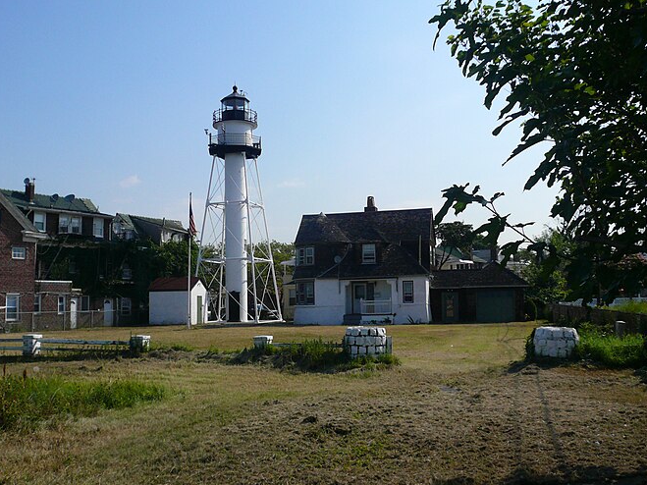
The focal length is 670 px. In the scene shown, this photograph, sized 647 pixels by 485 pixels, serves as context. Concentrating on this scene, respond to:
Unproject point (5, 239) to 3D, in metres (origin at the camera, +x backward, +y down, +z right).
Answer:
(-43.26, -0.22, -20.43)

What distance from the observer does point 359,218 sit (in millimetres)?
50777

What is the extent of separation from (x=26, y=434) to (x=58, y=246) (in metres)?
41.9

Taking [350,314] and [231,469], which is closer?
[231,469]

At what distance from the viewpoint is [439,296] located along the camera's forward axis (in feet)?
154

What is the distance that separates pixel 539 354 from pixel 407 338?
12363 mm

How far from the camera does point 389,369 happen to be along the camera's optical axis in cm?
1676

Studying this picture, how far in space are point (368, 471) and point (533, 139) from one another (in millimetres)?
4391

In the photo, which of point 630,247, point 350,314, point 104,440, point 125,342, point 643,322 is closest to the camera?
point 630,247

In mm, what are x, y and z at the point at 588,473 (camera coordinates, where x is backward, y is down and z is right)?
(-7065, 2469, 2830)

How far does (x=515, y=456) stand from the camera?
25.7 ft

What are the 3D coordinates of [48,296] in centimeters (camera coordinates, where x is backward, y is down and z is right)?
(-4625, 375, -1890)

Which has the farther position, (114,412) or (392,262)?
(392,262)

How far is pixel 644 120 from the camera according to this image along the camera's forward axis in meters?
6.16

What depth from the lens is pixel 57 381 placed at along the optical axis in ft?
47.5

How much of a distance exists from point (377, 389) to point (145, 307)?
4275 centimetres

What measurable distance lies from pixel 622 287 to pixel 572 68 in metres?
1.97

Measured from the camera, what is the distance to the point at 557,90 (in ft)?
18.7

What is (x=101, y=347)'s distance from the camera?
23.7 metres

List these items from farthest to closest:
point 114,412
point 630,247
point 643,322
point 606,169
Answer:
point 643,322 → point 114,412 → point 606,169 → point 630,247

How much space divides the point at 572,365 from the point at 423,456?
8.07 meters

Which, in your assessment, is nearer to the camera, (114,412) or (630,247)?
(630,247)

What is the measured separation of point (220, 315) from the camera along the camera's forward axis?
1984 inches
